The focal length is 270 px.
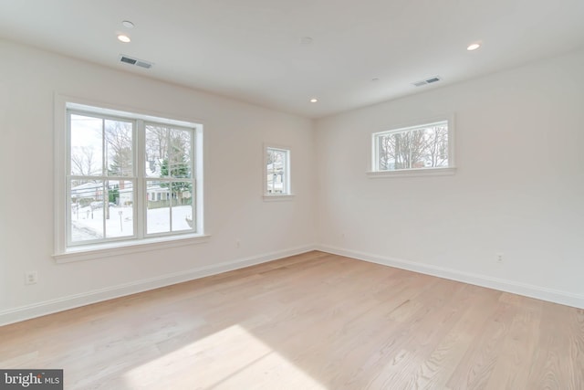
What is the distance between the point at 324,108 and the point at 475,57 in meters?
2.35

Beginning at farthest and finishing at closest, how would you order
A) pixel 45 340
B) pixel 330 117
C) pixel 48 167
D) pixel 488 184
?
1. pixel 330 117
2. pixel 488 184
3. pixel 48 167
4. pixel 45 340

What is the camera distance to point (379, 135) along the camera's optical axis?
4.69 m

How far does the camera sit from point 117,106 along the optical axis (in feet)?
10.4

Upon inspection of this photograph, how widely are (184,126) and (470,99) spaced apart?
3.99 m

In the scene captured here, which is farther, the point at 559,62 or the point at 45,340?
the point at 559,62

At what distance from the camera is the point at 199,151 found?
4020 millimetres

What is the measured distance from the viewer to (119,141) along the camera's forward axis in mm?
3416

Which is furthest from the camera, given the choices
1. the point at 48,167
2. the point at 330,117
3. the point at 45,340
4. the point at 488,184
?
the point at 330,117

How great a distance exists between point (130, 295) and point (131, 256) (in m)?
0.46

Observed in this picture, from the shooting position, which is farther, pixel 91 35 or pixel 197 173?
pixel 197 173

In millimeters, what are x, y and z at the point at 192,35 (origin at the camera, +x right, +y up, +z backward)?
(-932, 1490, -2506)

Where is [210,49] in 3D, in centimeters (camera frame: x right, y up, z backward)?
(-84, 150, -277)

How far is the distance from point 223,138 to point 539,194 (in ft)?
13.7

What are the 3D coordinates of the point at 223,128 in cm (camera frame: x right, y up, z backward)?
(-107, 103, -417)

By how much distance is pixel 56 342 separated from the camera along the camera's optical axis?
2248 millimetres

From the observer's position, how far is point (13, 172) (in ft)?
8.52

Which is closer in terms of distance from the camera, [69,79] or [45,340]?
[45,340]

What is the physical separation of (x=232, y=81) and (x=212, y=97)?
609 millimetres

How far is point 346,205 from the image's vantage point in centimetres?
511

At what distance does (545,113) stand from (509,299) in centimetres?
215

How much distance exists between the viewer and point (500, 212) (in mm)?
3369

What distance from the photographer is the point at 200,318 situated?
2670mm
